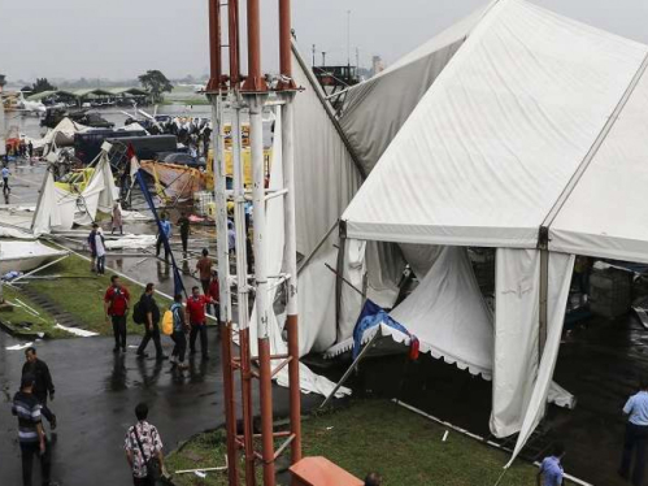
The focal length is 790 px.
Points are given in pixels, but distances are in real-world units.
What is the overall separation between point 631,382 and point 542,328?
3425 mm

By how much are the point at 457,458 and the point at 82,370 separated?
754 cm

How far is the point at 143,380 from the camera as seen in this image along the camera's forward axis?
14653mm

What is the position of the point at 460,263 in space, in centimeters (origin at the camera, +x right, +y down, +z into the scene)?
(246, 36, 1421)

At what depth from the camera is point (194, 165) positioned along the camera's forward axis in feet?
138

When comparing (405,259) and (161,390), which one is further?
(405,259)

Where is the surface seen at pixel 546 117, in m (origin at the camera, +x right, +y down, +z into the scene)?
(4.04, -2.28, 14.36)

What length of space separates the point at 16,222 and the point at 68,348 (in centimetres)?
1457

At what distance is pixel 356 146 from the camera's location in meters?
17.7

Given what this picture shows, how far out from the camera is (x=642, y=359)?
51.9ft

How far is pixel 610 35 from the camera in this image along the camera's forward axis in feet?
57.0

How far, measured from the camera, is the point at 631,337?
17.2m

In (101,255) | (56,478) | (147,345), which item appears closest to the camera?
(56,478)

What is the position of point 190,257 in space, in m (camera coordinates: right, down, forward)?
(-4.24, 0.47, 25.08)

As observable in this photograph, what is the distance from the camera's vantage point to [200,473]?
35.6 feet

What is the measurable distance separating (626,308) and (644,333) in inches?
47.7

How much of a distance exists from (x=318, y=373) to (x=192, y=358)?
8.82 ft

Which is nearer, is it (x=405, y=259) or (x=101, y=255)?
(x=405, y=259)

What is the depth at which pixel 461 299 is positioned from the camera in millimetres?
13785

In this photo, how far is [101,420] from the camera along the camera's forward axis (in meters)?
12.9

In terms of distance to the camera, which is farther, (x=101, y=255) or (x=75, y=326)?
(x=101, y=255)

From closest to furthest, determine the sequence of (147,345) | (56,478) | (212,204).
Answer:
(56,478) → (147,345) → (212,204)

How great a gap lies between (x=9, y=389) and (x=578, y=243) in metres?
10.1
